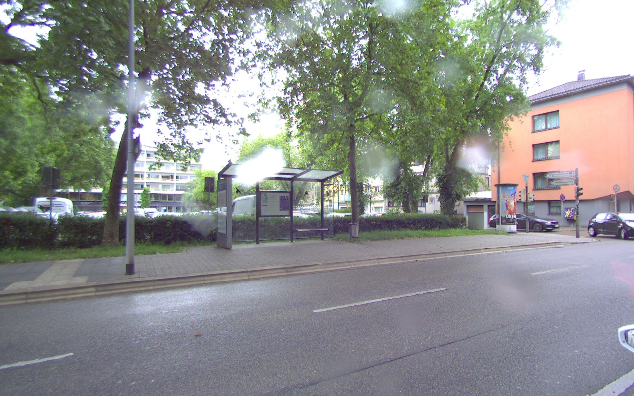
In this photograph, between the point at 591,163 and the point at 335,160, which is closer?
the point at 335,160

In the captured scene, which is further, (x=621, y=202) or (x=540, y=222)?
(x=621, y=202)

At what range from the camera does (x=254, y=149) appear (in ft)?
135

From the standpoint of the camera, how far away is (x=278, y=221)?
1619cm

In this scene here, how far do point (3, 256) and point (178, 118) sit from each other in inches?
305

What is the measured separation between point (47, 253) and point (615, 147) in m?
37.4

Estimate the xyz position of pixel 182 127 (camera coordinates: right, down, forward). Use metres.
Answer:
(-6.55, -3.37, 15.55)

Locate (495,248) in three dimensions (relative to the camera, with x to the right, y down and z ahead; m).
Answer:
(6.84, 1.80, 12.59)

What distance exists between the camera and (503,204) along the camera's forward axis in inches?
866

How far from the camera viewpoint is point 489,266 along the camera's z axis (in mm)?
8572

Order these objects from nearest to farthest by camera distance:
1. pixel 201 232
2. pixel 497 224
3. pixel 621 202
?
pixel 201 232 → pixel 497 224 → pixel 621 202

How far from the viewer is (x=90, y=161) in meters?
49.4

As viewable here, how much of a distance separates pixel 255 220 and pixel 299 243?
407 cm

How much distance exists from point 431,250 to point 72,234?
40.1 ft

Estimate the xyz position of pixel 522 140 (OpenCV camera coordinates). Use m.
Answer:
(20.71, -5.89, 33.17)

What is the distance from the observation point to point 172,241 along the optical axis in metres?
11.4

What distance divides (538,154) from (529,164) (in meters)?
1.22

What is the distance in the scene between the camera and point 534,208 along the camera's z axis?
32418 millimetres

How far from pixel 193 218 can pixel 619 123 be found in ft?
110

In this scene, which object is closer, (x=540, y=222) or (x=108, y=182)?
(x=108, y=182)

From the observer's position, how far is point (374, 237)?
14098 millimetres

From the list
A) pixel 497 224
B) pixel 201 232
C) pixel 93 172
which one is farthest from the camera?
pixel 93 172

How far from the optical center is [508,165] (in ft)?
113
